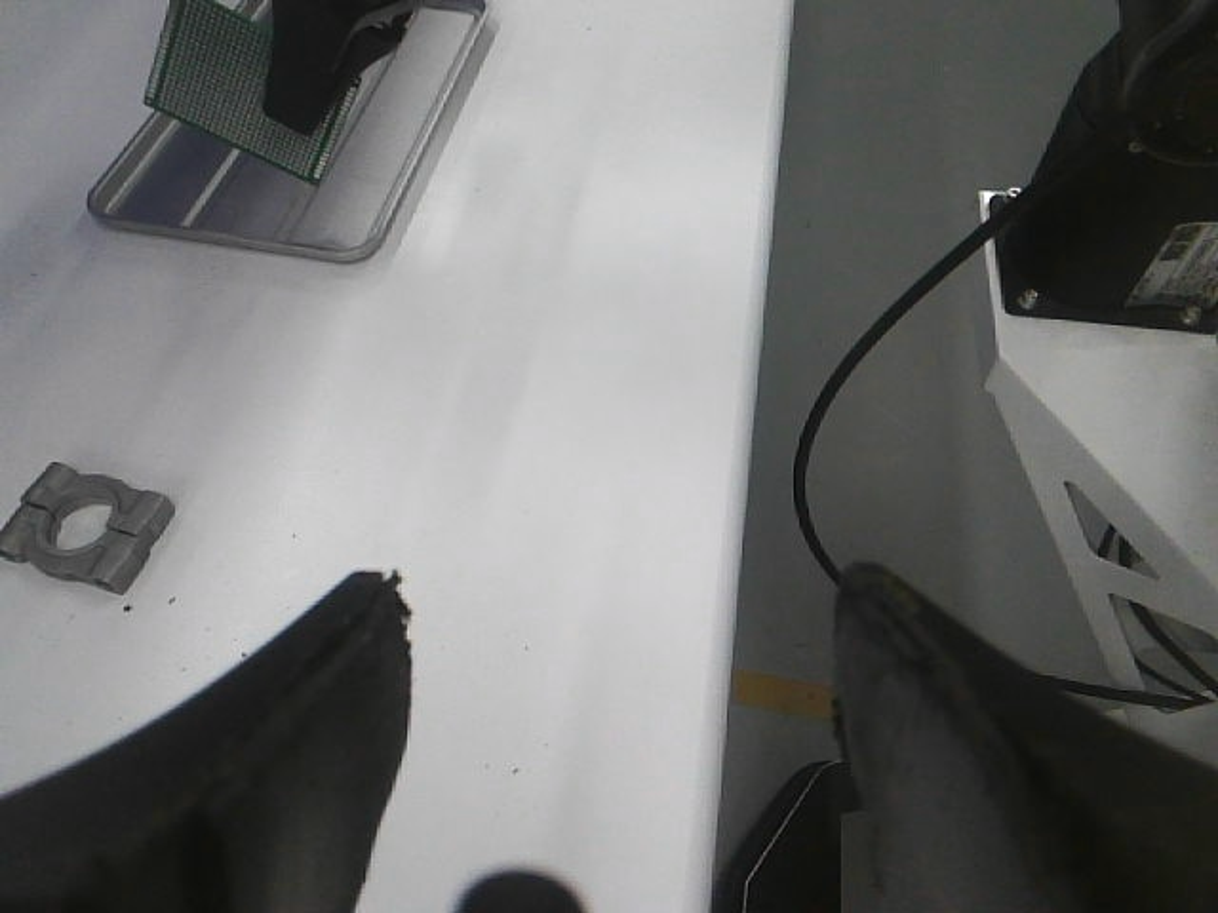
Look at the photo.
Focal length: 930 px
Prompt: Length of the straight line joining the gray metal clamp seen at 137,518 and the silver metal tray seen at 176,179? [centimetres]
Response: 20.8cm

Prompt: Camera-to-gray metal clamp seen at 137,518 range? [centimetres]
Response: 34.6cm

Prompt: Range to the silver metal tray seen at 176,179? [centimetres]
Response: 47.4cm

